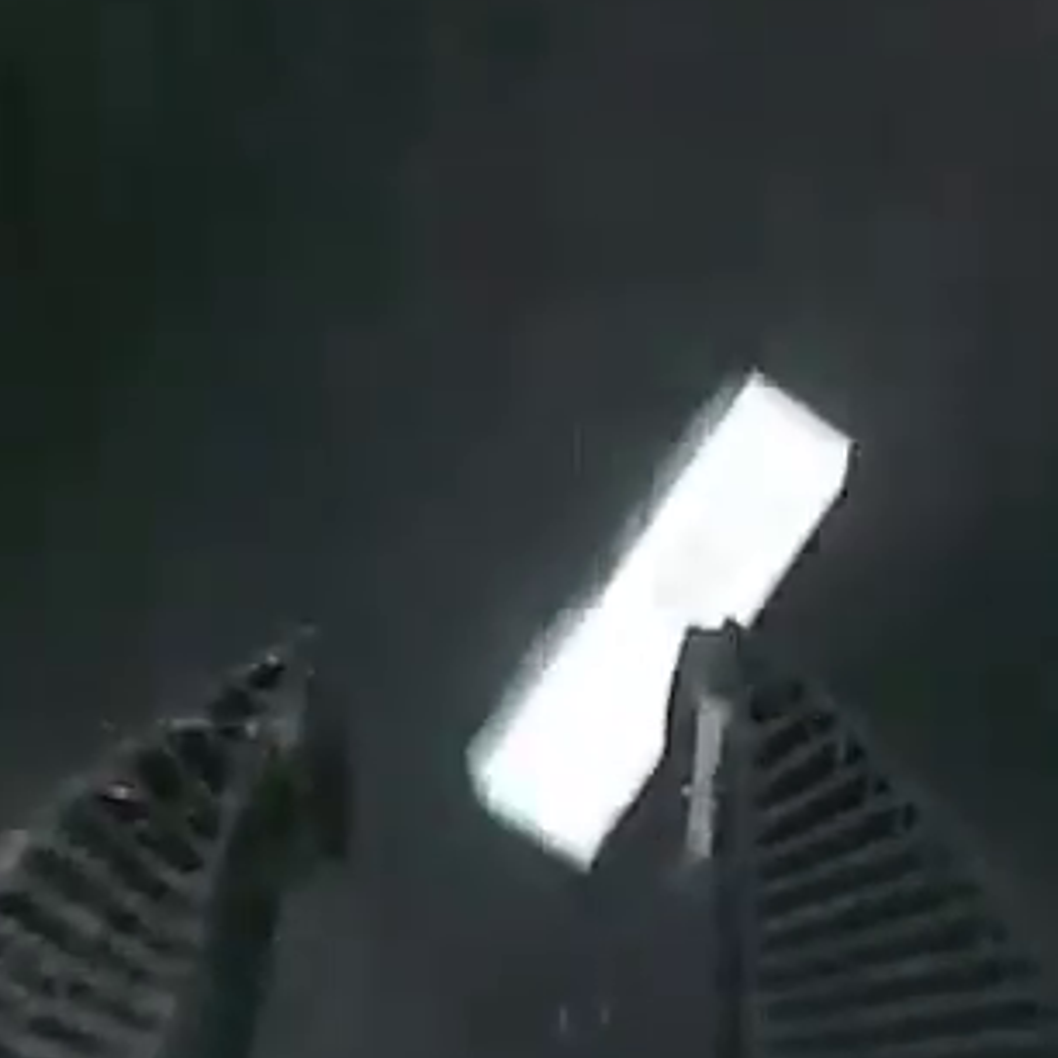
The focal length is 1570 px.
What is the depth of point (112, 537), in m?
0.20
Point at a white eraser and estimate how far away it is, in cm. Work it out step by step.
Position in the image: (669, 575)
Endpoints: (513, 829), (803, 403)
Size in the image = sqrt((803 - 513)**2 + (829 - 403)**2) = 515 px
Physical size ~ 6.6 cm
Distance from the camera = focal length * physical size / size in the image = 1570 * 6.6 / 515 = 20.1 cm
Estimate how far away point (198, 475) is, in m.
0.20
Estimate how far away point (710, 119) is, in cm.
20.3
